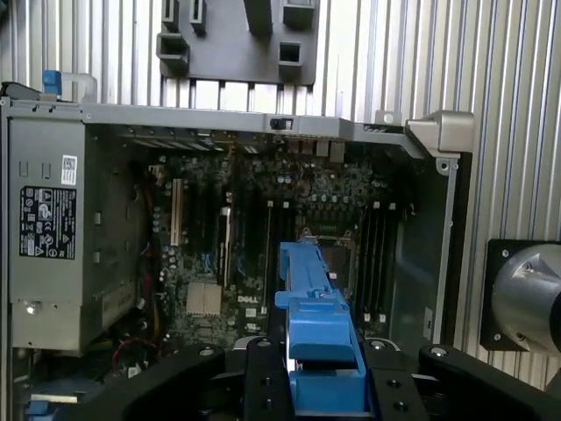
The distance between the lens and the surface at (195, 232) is 18.0 in.
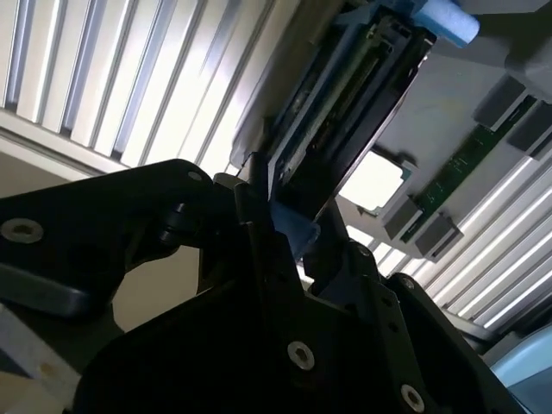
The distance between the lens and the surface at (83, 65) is 9.6 in.
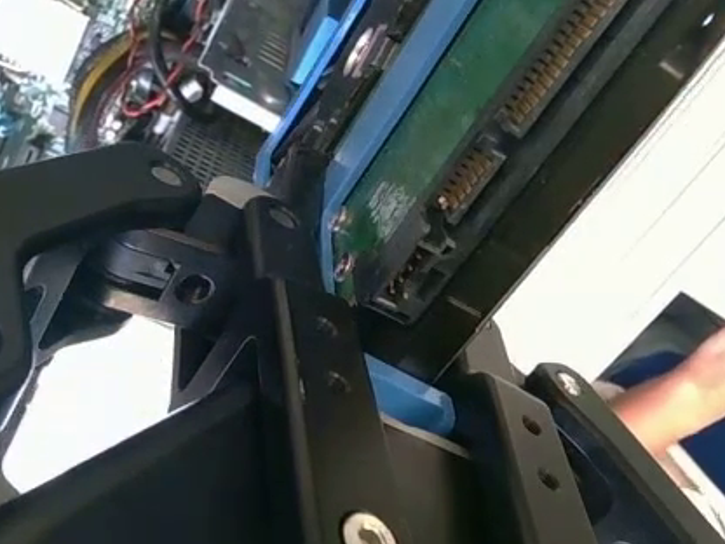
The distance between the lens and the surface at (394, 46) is 5.5 in.
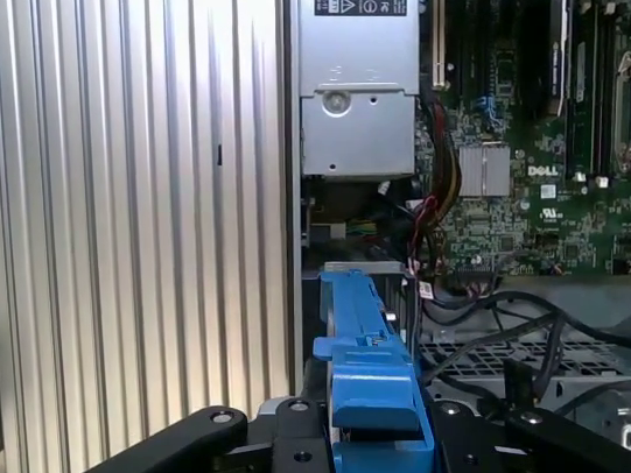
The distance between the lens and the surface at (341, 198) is 13.2 in.
